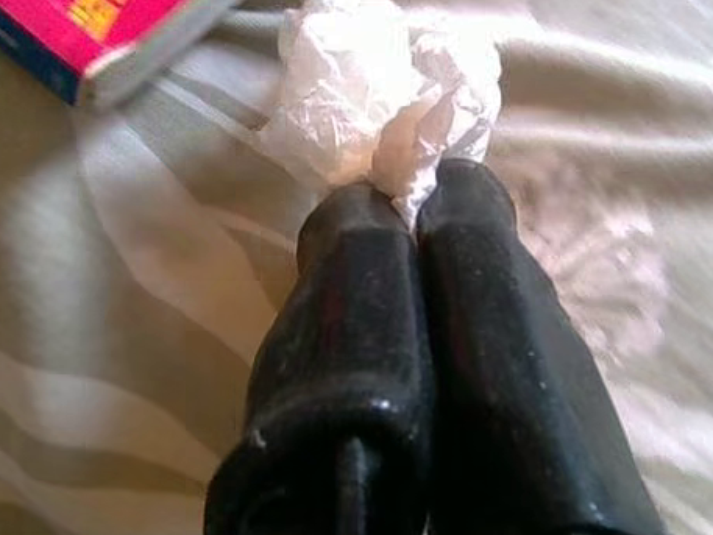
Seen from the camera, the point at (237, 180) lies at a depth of 11.0 cm.
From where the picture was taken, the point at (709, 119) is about 12.4 cm away.
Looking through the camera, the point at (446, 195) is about 8.7 cm away.
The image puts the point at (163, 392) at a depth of 11.4 cm.
